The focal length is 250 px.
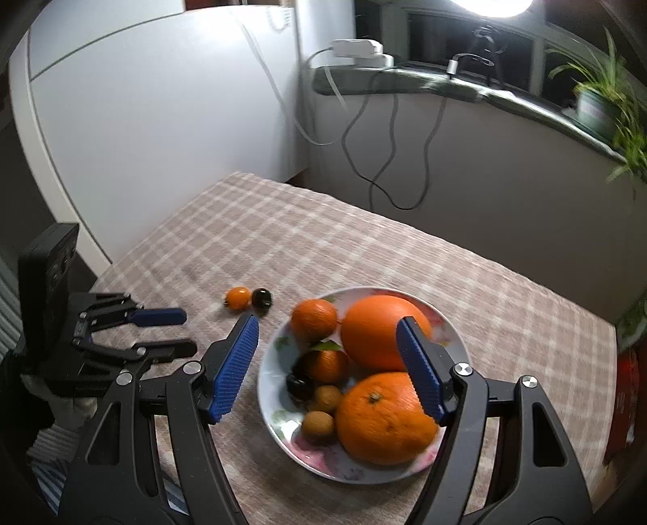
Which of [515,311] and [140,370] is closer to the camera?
[140,370]

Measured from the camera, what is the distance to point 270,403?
16.6 centimetres

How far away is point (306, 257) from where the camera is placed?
1.046ft

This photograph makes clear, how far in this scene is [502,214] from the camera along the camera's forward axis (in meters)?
0.479

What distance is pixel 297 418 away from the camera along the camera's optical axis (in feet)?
0.545

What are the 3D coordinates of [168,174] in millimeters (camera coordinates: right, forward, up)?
(-310, 400, 159)

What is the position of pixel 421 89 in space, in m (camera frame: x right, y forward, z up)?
(0.202, 0.411, 0.350)

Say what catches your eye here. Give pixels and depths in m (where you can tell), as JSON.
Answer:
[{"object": "dark fruit", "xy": [262, 298], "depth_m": 0.255}, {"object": "white cabinet", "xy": [141, 101], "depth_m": 0.281}, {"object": "potted plant", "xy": [598, 105]}, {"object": "floral plate", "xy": [275, 387], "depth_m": 0.179}, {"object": "small orange fruit", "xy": [237, 298], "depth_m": 0.259}]

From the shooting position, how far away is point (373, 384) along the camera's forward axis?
151mm

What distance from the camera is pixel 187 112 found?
37.2 centimetres

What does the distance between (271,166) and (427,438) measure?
66.9 centimetres

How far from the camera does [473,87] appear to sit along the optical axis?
351 millimetres

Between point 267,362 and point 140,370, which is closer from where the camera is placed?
point 140,370

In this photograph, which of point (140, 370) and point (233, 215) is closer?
point (140, 370)

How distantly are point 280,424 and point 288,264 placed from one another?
196 millimetres

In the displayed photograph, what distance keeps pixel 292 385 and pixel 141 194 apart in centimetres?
43.4

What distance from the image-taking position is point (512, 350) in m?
0.200

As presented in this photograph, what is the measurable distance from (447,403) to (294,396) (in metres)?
0.143
